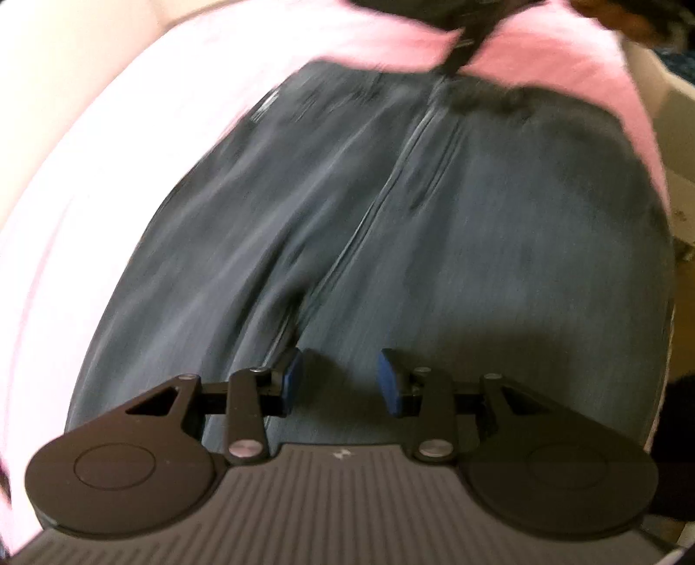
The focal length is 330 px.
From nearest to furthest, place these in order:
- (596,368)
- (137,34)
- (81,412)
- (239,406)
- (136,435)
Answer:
(136,435) → (239,406) → (596,368) → (81,412) → (137,34)

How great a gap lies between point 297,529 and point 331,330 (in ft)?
0.406

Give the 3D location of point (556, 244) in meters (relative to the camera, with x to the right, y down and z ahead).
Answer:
(0.120, -0.020, 0.160)

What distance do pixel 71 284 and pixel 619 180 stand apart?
495 millimetres

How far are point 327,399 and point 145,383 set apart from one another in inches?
4.82

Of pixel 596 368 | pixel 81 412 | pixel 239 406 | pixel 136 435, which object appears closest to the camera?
pixel 136 435

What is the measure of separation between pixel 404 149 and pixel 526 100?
0.390ft

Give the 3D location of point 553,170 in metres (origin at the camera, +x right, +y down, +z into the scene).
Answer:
(0.137, -0.073, 0.179)

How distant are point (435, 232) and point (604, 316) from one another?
0.110 m

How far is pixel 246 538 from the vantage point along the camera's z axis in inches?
1.53

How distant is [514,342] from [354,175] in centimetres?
14.1

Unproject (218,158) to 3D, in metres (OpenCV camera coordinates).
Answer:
(-0.112, -0.106, 0.261)

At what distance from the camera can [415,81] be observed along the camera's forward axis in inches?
9.67

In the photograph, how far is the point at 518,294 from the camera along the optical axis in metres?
0.156

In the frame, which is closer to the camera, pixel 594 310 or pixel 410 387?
pixel 410 387

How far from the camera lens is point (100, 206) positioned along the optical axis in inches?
11.92

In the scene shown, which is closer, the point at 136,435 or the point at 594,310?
the point at 136,435

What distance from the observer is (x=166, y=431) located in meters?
0.063

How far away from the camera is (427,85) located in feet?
0.786

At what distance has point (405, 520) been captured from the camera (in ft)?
0.145

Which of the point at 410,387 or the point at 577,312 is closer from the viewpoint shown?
the point at 410,387

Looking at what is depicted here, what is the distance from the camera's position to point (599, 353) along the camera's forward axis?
132 millimetres

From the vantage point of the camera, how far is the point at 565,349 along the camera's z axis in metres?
0.136
